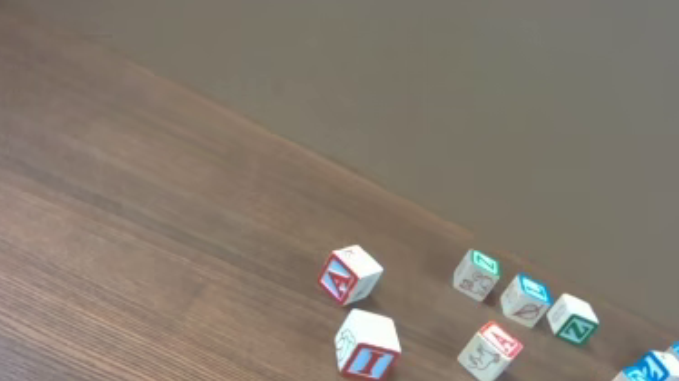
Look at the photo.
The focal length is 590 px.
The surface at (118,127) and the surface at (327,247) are 19.9 centimeters apart.
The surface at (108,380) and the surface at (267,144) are 34.3 centimeters apart.
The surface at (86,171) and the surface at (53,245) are 9.2 centimeters apart.
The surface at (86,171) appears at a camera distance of 42.4 centimeters.
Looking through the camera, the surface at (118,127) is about 49.5 centimeters away.
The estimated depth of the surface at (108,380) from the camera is 28.3 centimeters.
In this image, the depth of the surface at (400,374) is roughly 38.1 centimeters.
